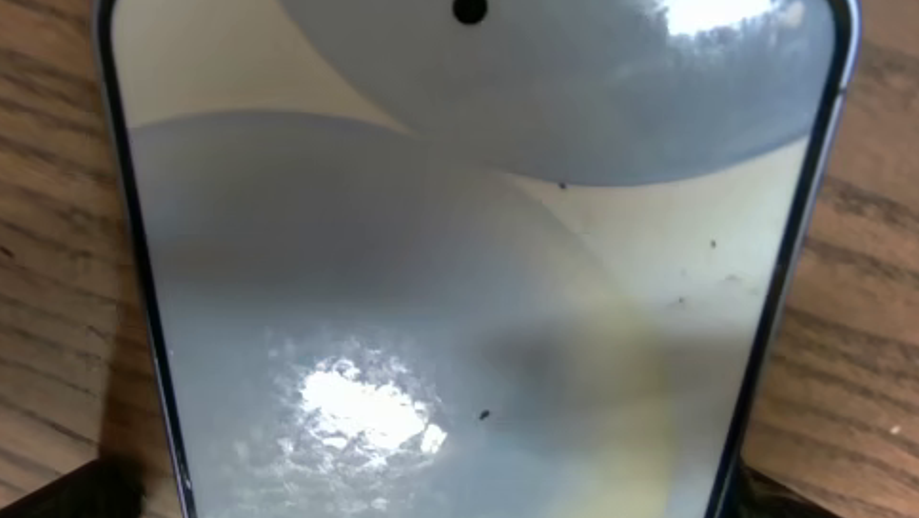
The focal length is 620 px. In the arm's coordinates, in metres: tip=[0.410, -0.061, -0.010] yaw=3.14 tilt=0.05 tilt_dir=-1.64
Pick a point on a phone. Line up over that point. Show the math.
Phone: at (472, 145)
Spot straight below the gripper: (415, 493)
Offset right in the picture ≈ 0.007 m
Offset up in the picture ≈ 0.054 m
Picture right, in the arm's axes = (cos(yaw), sin(yaw)) = (cos(3.14), sin(3.14)) = (-1.000, 0.002)
Picture up, in the arm's axes = (-sin(yaw), cos(yaw)) = (-0.002, -1.000)
Move = offset right × picture right + offset up × picture up = 0.007 × (-1.000, 0.002) + 0.054 × (-0.002, -1.000) = (-0.007, -0.054) m
New position = tip + move = (0.410, -0.061) + (-0.007, -0.054) = (0.403, -0.115) m
Distance to move = √((-0.007)² + (-0.054)²) = 0.054 m
Already lined up (within 0.02 m)? 0.054 ≥ 0.02, so no
